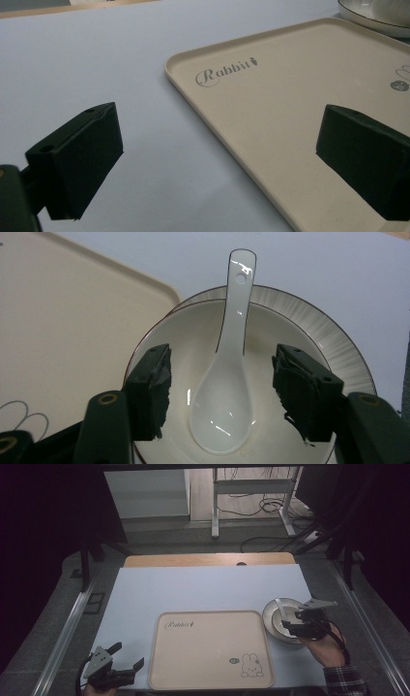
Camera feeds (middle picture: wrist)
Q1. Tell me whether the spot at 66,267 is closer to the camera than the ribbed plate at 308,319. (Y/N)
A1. N

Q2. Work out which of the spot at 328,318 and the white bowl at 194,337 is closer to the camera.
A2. white bowl at 194,337

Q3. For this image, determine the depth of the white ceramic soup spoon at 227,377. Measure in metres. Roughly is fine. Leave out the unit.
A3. 0.15

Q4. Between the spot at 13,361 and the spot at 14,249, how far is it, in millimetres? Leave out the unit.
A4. 151

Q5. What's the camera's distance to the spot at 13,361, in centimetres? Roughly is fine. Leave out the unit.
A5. 19

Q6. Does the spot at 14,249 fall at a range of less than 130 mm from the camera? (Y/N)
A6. N

